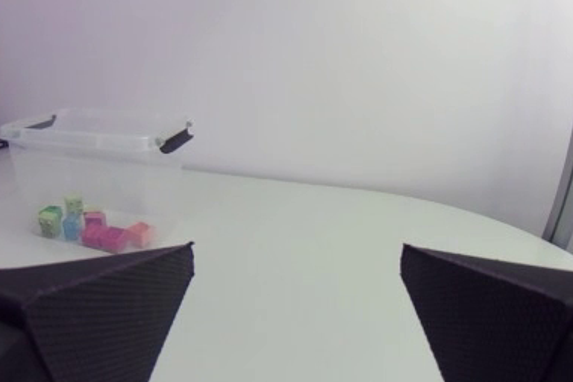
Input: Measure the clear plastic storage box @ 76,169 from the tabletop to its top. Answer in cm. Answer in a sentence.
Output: It's 17.9cm tall.
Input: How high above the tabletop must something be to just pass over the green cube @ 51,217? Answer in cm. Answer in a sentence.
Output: It reaches 5.4cm.
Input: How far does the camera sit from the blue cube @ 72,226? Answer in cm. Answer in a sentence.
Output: I'd estimate 41.1cm.
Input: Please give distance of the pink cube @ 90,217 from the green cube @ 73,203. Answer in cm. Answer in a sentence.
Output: It's about 3.2cm.
